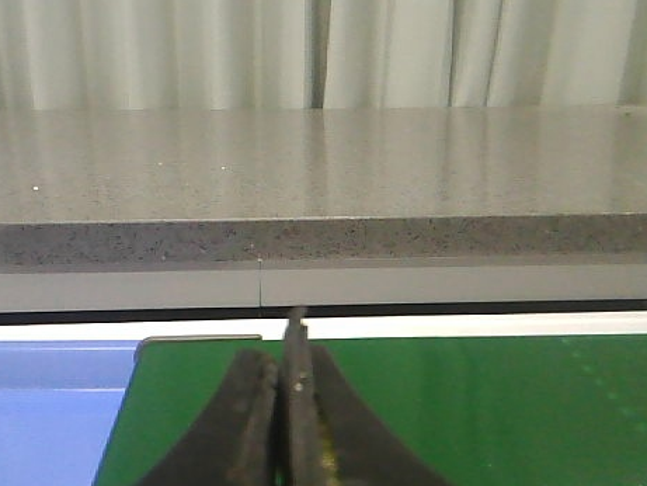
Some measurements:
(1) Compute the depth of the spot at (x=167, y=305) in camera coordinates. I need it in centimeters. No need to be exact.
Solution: Around 62 cm.
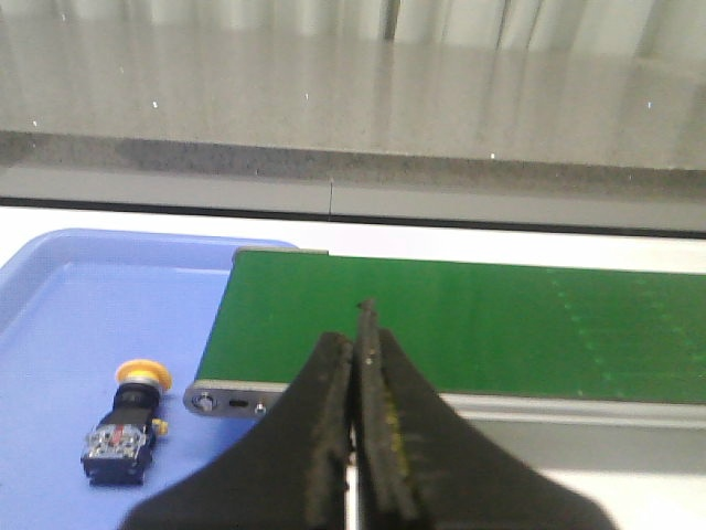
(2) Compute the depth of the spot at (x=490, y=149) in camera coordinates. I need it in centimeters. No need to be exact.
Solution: Around 62 cm.
